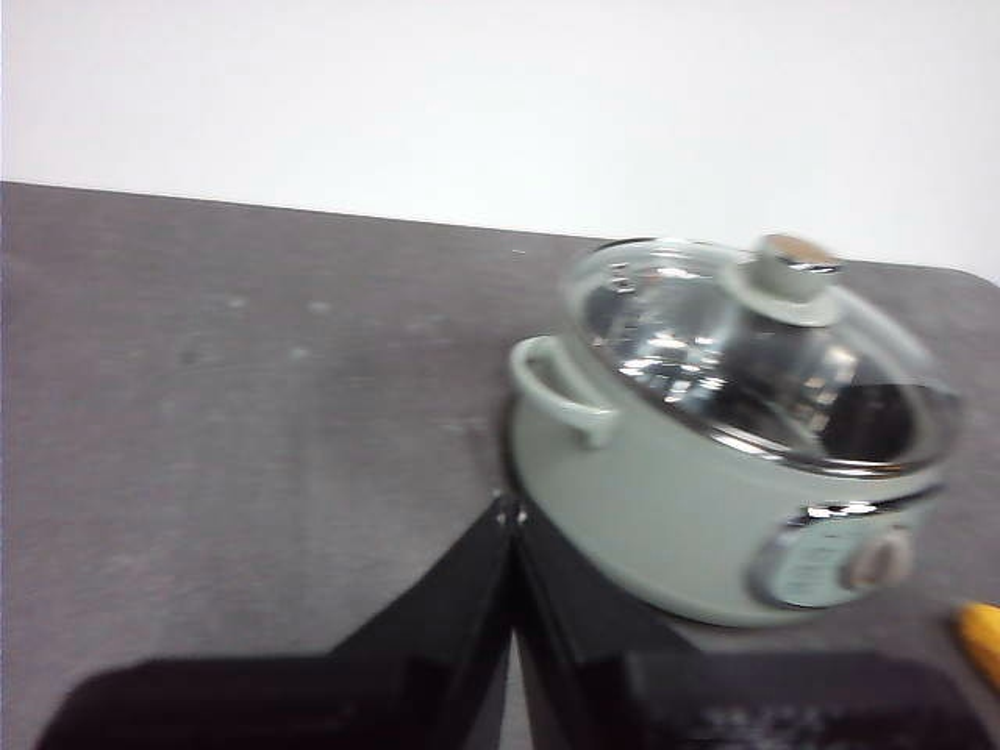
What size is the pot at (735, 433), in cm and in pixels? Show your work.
Actual size ≈ 25.2 cm
Edge pixels: (511, 439), (956, 423)
Apparent size = √((956 - 511)² + (439 - 423)²) = 445 px
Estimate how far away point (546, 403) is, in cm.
35.7
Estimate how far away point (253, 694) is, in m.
0.05
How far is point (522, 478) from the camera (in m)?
0.44
